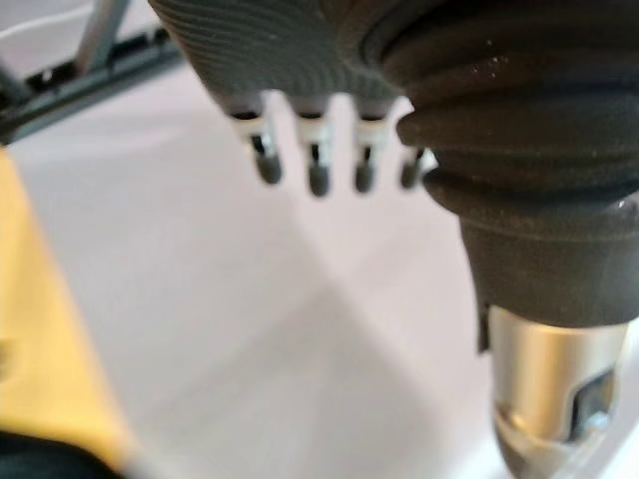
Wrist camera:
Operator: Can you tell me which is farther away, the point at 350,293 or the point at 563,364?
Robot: the point at 350,293
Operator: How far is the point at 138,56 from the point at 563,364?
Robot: about 44 cm
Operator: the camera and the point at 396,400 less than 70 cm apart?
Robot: yes
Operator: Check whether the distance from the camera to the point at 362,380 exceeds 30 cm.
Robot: yes
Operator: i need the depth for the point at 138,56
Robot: about 33 cm
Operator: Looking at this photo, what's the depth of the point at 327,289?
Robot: about 59 cm
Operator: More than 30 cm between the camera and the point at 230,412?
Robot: yes
